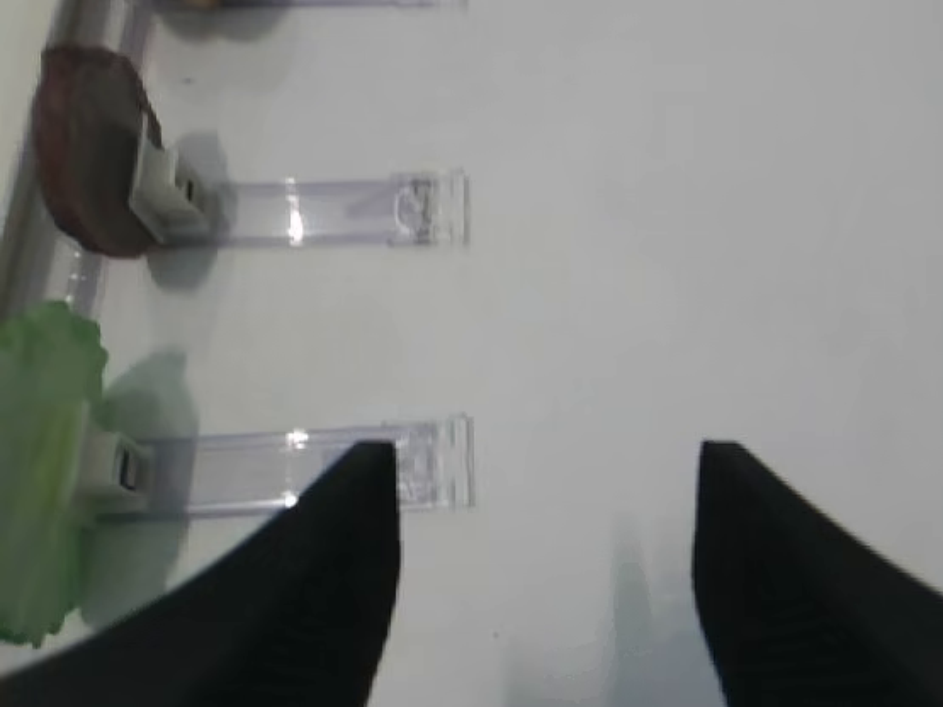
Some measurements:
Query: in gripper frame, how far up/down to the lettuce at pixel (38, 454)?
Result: down by 3.0 inches
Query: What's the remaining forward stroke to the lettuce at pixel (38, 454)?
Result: 5.6 inches
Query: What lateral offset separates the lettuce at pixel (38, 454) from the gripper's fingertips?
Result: left by 6.7 inches
